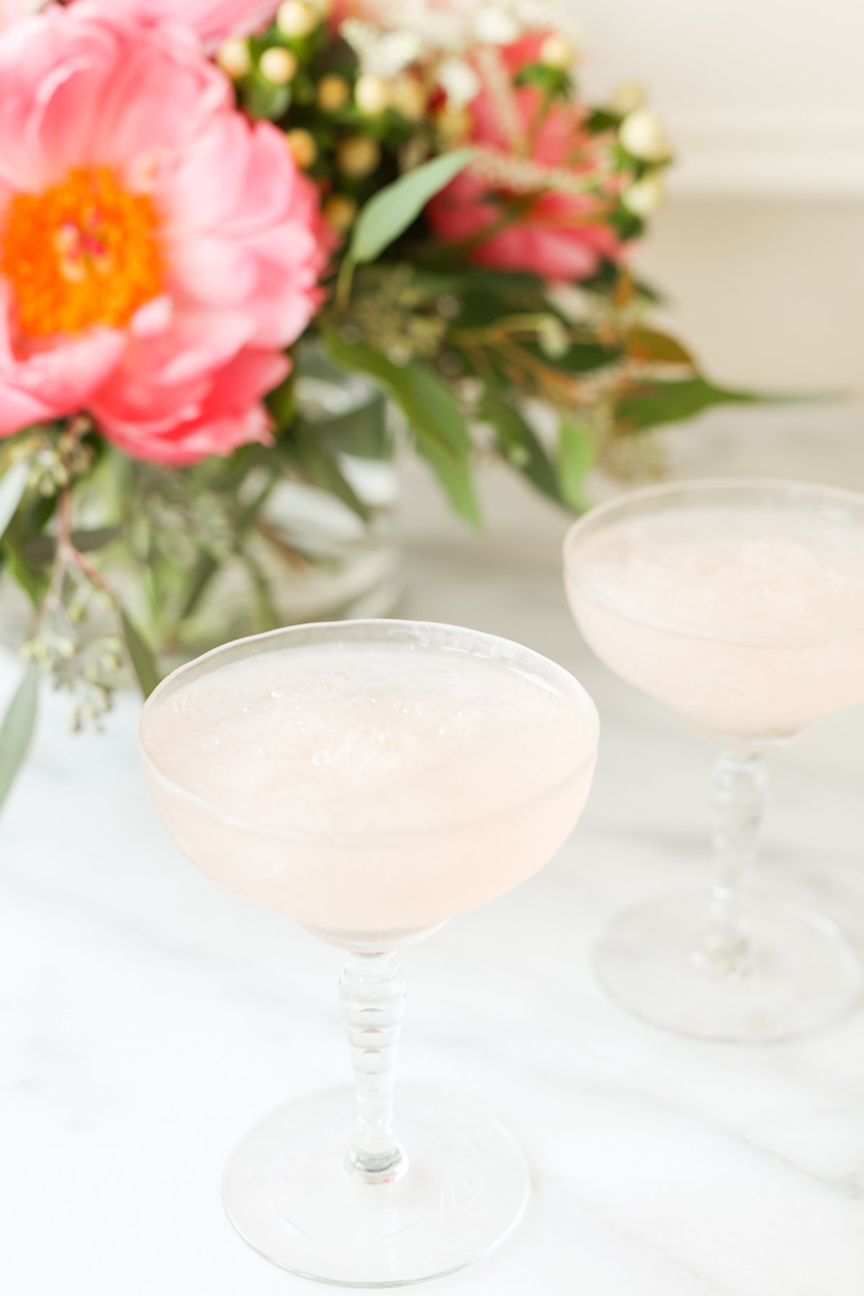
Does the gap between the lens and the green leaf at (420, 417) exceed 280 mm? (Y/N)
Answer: Y
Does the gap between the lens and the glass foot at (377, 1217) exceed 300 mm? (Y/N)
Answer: Y
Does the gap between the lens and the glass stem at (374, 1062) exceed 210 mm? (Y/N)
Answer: Y
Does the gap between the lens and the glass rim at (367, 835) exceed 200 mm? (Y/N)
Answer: Y
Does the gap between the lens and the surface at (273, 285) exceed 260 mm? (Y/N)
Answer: Y
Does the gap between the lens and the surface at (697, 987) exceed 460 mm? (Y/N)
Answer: Y
